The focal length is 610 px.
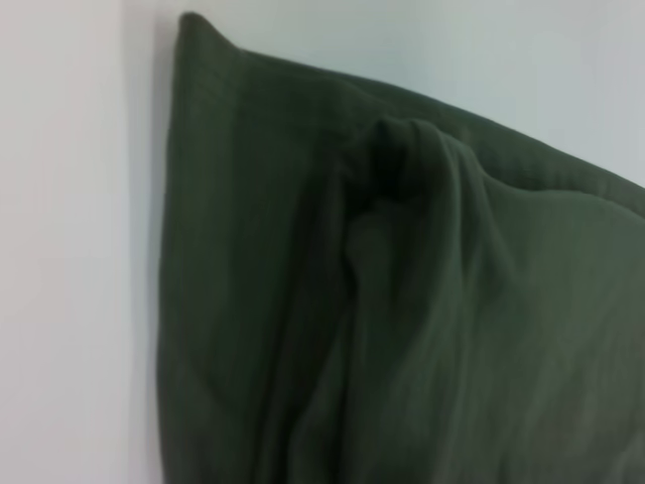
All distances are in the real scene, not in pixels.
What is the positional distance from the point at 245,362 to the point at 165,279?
37 millimetres

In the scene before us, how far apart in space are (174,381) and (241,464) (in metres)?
0.034

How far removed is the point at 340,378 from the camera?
0.197 metres

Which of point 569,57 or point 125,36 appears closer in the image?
point 125,36

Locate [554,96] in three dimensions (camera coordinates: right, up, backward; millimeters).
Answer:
(126, 78, -325)

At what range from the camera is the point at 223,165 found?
197 millimetres

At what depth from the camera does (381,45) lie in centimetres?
24.9

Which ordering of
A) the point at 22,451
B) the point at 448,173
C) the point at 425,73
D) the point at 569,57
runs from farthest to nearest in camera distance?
the point at 569,57 → the point at 425,73 → the point at 448,173 → the point at 22,451

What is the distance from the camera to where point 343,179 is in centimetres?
20.7

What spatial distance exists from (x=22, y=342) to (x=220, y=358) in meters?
0.055

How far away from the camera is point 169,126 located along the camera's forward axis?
18.6 centimetres

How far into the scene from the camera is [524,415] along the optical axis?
26.3 centimetres

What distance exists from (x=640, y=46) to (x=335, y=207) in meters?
0.301

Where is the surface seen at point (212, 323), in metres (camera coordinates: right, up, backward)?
(-0.031, -0.024, -0.187)

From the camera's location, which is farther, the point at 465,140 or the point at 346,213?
the point at 465,140

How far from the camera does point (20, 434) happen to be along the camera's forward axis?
154 millimetres

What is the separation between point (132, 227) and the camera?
177mm
